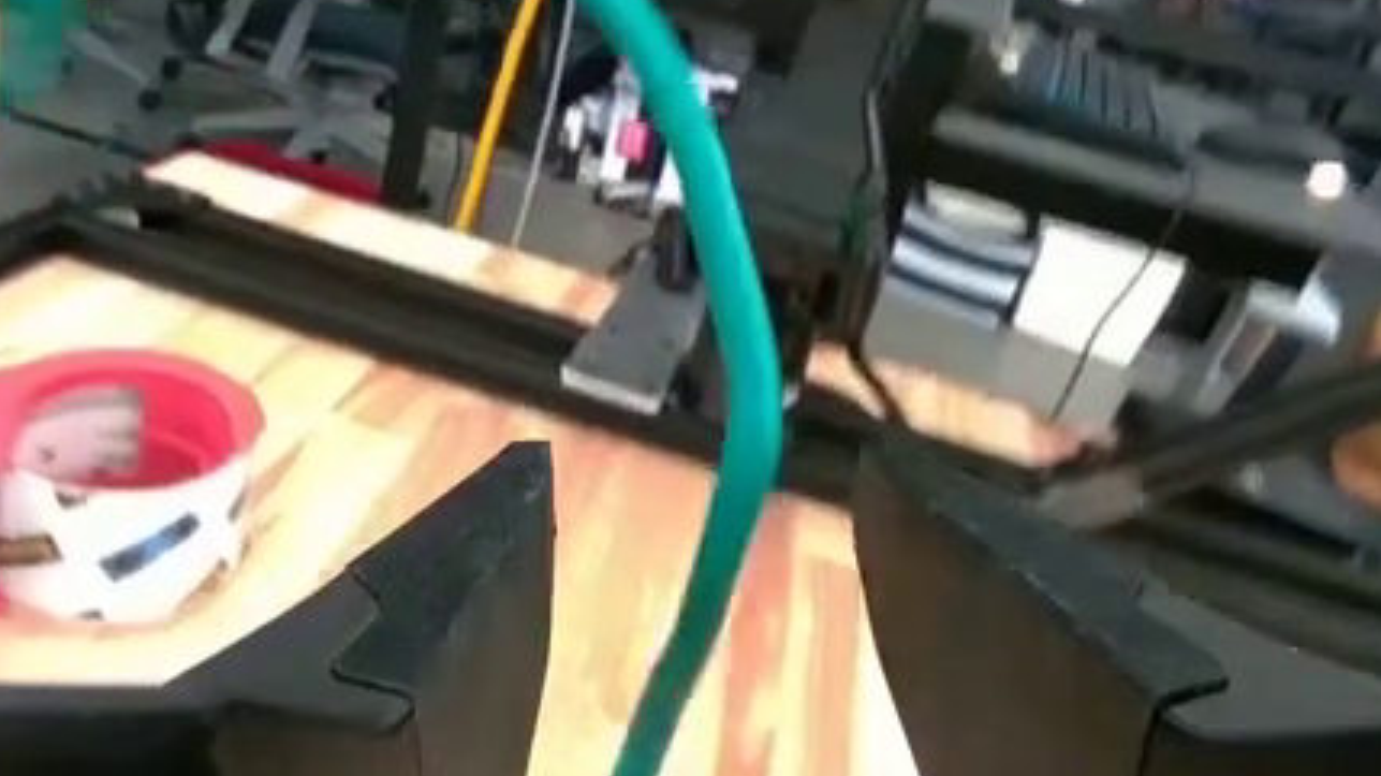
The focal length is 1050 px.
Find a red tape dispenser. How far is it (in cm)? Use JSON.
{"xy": [101, 439], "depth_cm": 37.3}
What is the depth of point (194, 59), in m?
3.128
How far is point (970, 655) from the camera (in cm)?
7.7
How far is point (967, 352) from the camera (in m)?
2.881
